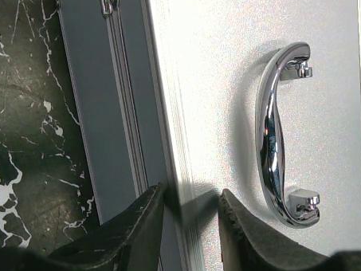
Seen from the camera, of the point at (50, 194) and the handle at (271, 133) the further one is the point at (50, 194).
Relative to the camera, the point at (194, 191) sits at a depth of 138 mm.
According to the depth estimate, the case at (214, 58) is 141 mm from the camera.
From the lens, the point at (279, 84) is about 164 mm away.
